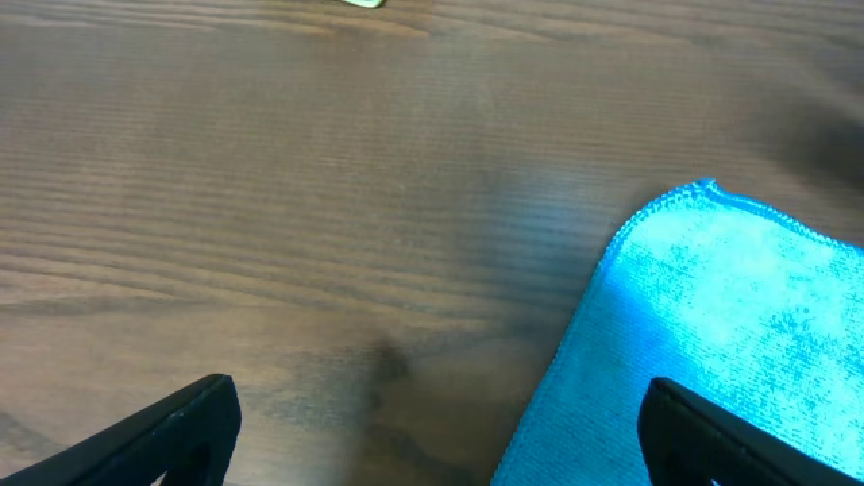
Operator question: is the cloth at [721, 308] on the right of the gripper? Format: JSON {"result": true}
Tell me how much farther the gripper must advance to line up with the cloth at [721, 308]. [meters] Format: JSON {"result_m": 0.080}
